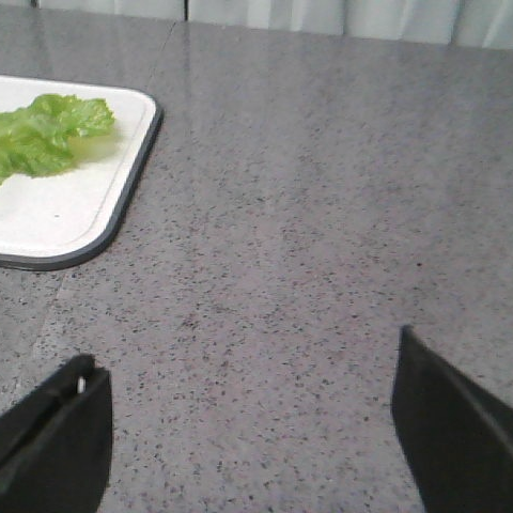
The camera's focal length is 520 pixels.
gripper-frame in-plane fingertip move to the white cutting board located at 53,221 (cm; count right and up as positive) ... -13.4, -4.4
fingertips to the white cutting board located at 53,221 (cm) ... 28.9
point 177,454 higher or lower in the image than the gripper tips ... lower
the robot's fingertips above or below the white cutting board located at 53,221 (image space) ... below
